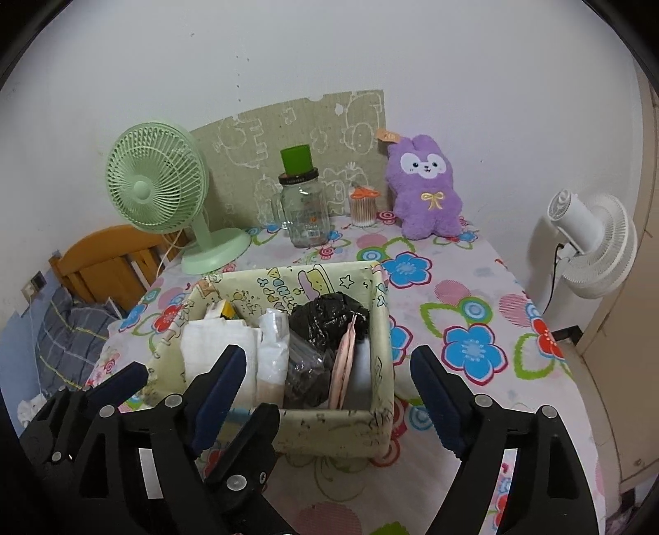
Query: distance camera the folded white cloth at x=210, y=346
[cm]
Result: Approximately 18.9 centimetres.
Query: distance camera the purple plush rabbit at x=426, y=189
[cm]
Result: Approximately 40.9 centimetres.
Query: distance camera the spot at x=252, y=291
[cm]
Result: Approximately 26.2 centimetres.
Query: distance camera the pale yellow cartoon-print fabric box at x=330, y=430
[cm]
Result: Approximately 12.3 centimetres.
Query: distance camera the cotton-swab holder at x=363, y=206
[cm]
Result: Approximately 48.4 centimetres.
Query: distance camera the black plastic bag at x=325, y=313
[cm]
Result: Approximately 22.7 centimetres.
